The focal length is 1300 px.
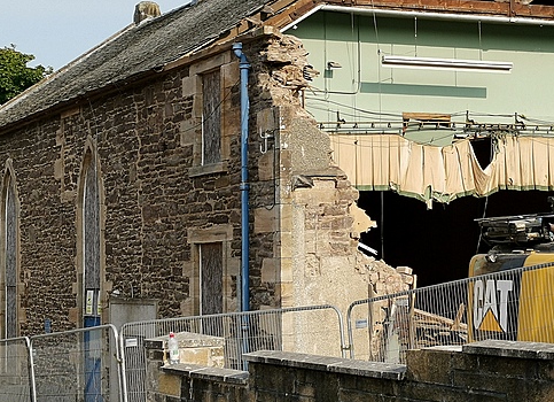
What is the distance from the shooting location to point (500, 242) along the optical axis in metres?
13.4

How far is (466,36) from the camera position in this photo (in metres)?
23.0

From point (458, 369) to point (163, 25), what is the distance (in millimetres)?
25294

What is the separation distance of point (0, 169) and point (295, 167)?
46.9ft

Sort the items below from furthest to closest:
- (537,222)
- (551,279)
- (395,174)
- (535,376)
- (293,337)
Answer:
1. (395,174)
2. (293,337)
3. (537,222)
4. (551,279)
5. (535,376)

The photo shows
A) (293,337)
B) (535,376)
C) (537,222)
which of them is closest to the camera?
(535,376)

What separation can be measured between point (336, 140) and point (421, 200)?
1.80 meters

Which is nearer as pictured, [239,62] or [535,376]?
[535,376]

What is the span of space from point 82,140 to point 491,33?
8.11m

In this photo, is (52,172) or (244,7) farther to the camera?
(52,172)

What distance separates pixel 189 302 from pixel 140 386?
14.9ft

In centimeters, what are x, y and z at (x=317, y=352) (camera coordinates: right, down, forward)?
(55, 205, 1784)

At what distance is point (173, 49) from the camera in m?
22.7

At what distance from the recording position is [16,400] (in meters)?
19.7

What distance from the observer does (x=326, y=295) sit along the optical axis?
18354mm

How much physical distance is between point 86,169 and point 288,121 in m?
7.81

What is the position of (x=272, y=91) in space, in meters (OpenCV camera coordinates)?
(-0.07, -1.57, 18.66)

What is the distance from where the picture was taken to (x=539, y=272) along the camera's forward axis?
1095 cm

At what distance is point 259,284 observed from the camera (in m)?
18.6

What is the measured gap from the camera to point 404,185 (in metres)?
21.3

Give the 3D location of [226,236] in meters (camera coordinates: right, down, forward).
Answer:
(-0.74, 0.52, 19.49)

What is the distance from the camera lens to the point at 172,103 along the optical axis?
70.3ft

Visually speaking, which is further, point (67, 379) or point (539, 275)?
point (67, 379)
